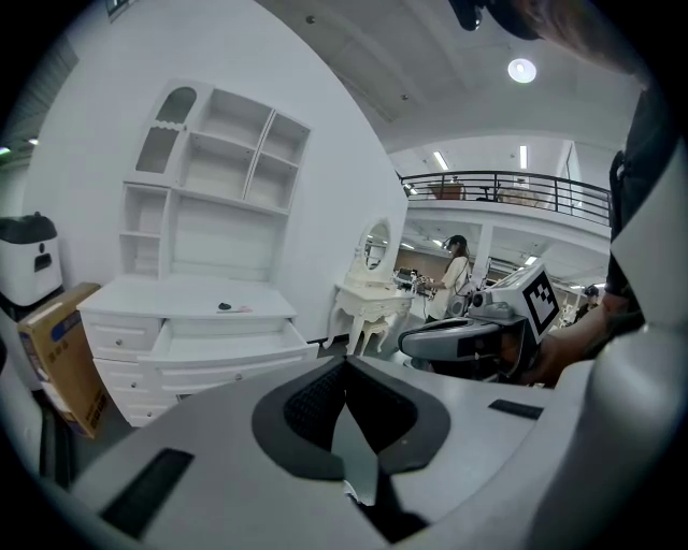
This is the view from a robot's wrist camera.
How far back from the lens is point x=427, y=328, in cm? About 16.8 cm.
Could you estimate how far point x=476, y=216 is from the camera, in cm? About 295.6 cm.
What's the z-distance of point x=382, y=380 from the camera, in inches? About 2.6 in.
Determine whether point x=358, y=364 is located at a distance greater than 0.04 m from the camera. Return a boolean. True
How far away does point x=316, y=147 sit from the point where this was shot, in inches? About 46.0 in.
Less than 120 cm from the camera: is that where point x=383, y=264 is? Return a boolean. False
